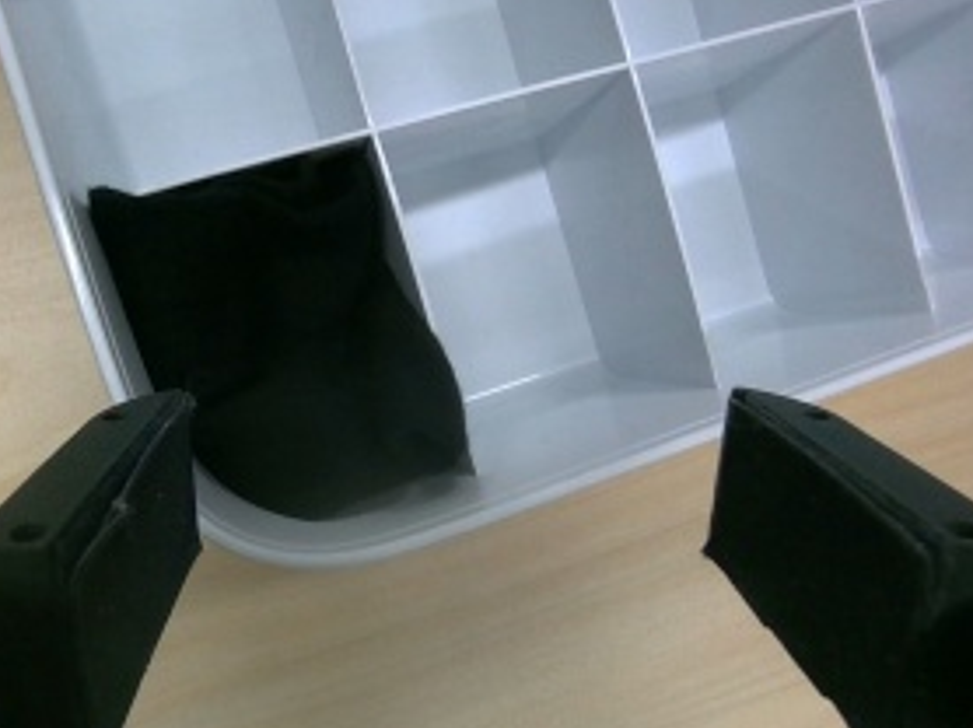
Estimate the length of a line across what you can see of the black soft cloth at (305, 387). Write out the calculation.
Actual span ≈ 7.1 cm
Edges: (226, 177), (351, 508)
Apparent span = √((351 - 226)² + (508 - 177)²) = 354 px
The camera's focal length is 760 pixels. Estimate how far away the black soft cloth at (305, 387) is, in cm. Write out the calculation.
Depth = focal length · actual span / apparent span = 760 · 7.1 / 354 = 15.2 cm
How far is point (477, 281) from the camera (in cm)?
21.9
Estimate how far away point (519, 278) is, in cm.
22.1
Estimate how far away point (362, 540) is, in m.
0.140
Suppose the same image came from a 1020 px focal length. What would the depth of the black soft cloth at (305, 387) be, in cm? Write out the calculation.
Depth = focal length · actual span / apparent span = 1020 · 7.1 / 354 = 20.5 cm
